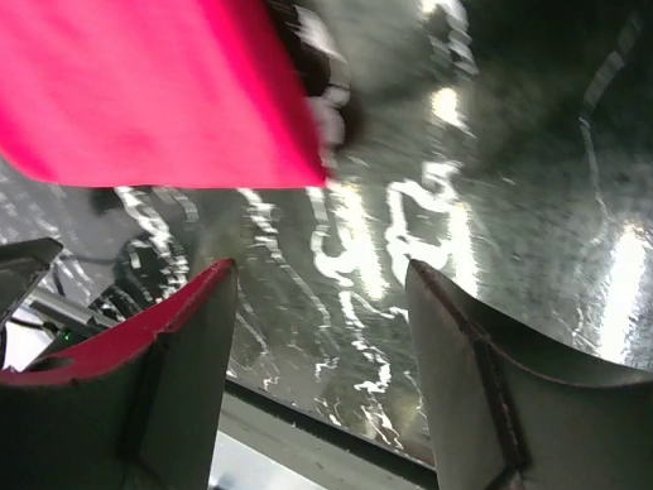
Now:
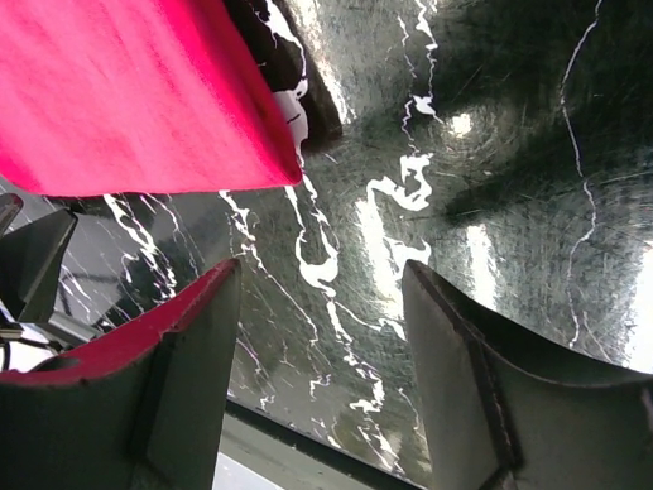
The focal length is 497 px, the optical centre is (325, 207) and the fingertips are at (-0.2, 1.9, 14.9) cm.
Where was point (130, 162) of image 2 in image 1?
[158, 158]
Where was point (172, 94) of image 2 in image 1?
[208, 100]
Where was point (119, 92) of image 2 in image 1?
[152, 95]
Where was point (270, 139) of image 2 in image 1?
[302, 144]
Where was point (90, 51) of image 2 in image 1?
[125, 54]
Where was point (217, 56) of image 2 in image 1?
[260, 69]
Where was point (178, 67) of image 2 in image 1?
[219, 77]
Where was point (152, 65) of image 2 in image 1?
[191, 72]
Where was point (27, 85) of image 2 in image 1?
[51, 80]
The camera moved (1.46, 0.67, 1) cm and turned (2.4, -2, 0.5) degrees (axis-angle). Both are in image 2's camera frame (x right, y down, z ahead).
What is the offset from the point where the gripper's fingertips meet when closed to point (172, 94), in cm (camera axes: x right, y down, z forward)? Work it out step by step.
In image 1: (208, 100)
Lens distortion: small
Without the rotation = (208, 100) rotated by (-2.4, 2, -0.5) degrees = (226, 123)
Disparity in x = 226 - 172 = 54 px
Pixels from centre = 226 - 325 = -99 px
Depth = (focal length * move right - pixels from centre * move ahead) / disparity = (497 * 1.46 - (-99) * 1) / 54 = (725.62 - (-99)) / 54 = 824.62 / 54 = 15.3 cm
Right of the camera = (x - centre x) * depth / focal length = (172 - 325) * 15.3 / 497 = -4.7 cm
Down from the camera = (y - centre y) * depth / focal length = (94 - 207) * 15.3 / 497 = -3.5 cm
From the fingertips = (right, down, depth) - fingertips = (-4.7, -3.5, 15.3) - (-0.2, 1.9, 14.9) = (-4.5, -5.4, 0.4) cm
Between the fingers? no
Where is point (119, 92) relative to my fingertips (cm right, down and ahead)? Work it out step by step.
In image 1: (152, 95)
Lens distortion: small
Without the rotation = (152, 95) rotated by (-2.4, 2, -0.5) degrees = (172, 119)
Disparity in x = 172 - 119 = 53 px
Pixels from centre = 172 - 325 = -153 px
Depth = (focal length * move right - pixels from centre * move ahead) / disparity = (497 * 1.46 - (-153) * 1) / 53 = (725.62 - (-153)) / 53 = 878.62 / 53 = 16.6 cm
Right of the camera = (x - centre x) * depth / focal length = (119 - 325) * 16.6 / 497 = -6.9 cm
Down from the camera = (y - centre y) * depth / focal length = (92 - 207) * 16.6 / 497 = -3.8 cm
From the fingertips = (right, down, depth) - fingertips = (-6.9, -3.8, 16.6) - (-0.2, 1.9, 14.9) = (-6.7, -5.7, 1.7) cm
Between the fingers? no
